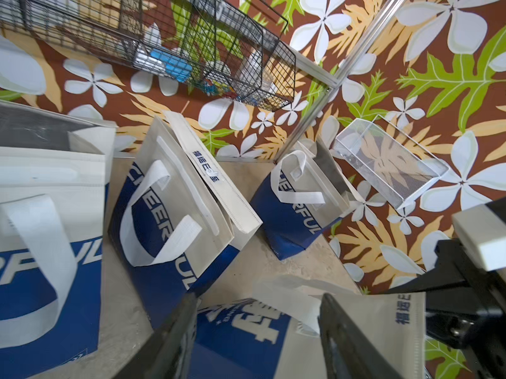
Operator: Along the approach vector, what's the offset from the TCP to the blue-and-white takeout bag at (33, 169)?
Options: 43 millimetres | 371 millimetres | 89 millimetres | 181 millimetres
Robot: 89 millimetres
Operator: how much to nudge the hand left or right for the blue-and-white takeout bag at (33, 169)
Options: 173 millimetres left | 173 millimetres right
Robot: 173 millimetres left
Operator: Tell me whether the hand should shift up or down, as the wrist camera sees it, to point at the blue-and-white takeout bag at (33, 169).
Options: up | down
Robot: up
